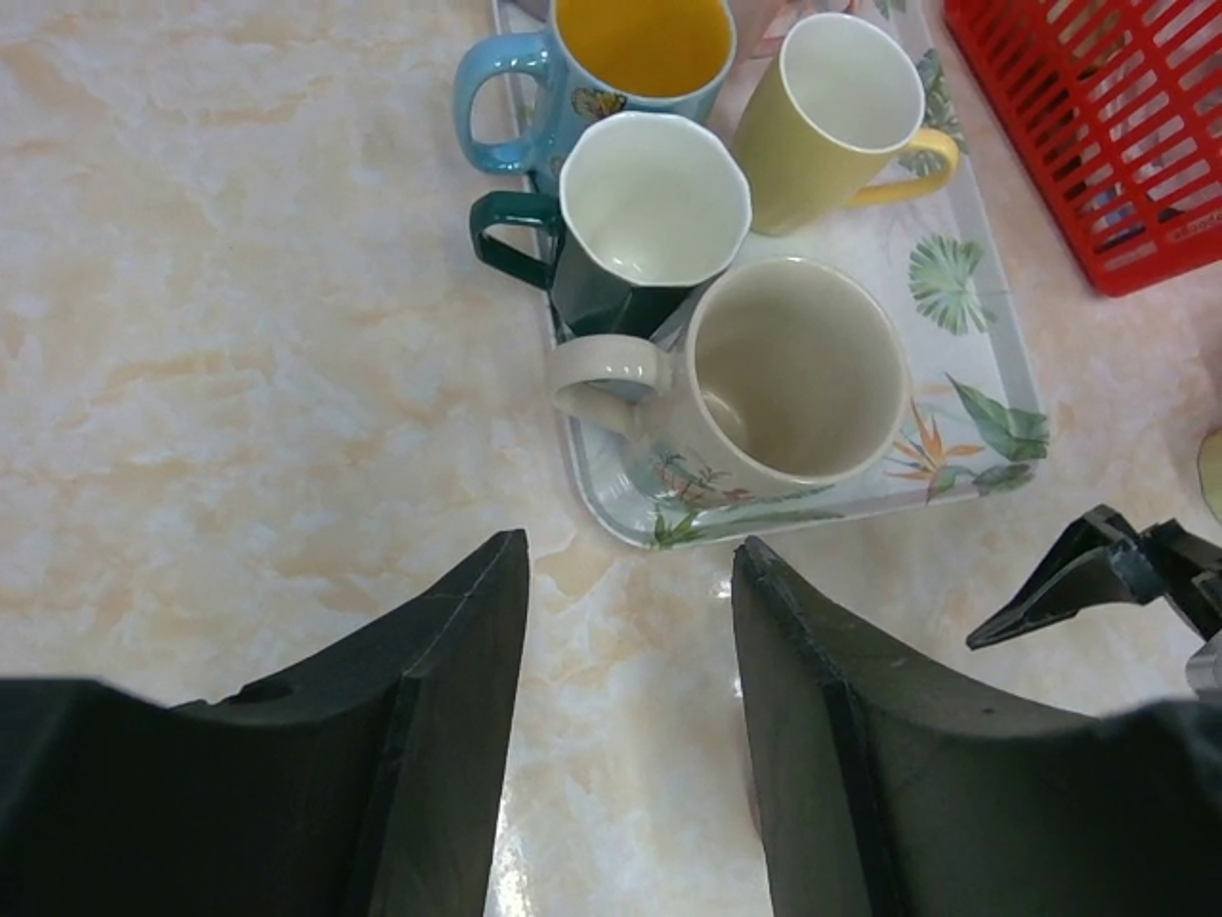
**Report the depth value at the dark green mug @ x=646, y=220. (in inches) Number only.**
13.4

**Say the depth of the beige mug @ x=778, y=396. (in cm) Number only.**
36.9

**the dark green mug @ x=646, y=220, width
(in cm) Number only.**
7.7

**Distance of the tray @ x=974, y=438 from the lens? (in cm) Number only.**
46.7

